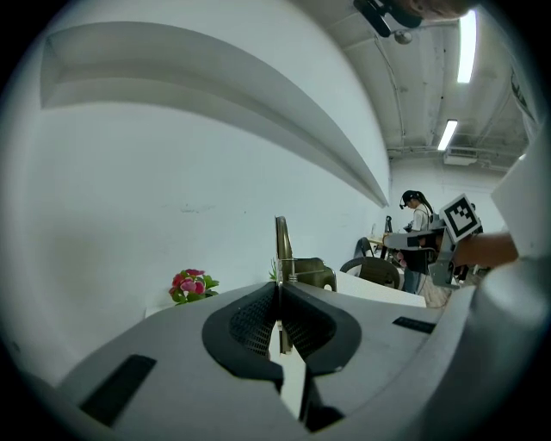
distance from camera to the point at column 184, row 295?
A: 0.166 metres
B: 0.238 metres
B
i need the depth for the point at column 232, row 247
A: 0.423 metres
B: 0.265 metres
A
nearer the camera? the point at column 369, row 293 or the point at column 332, row 134
A: the point at column 369, row 293
B: the point at column 332, row 134
A
From where this photo was taken, how far away is the point at column 273, row 134?
A: 0.213 metres
B: 0.319 metres
C: 0.477 metres
D: 0.715 metres
C
I'd like to know which is nearer the camera: the point at column 249, row 153 or the point at column 179, row 132.
A: the point at column 249, row 153
B: the point at column 179, row 132
B
Estimate the distance that separates the point at column 369, row 293 and the point at column 249, row 153.
A: 0.363 metres
B: 0.710 metres
B
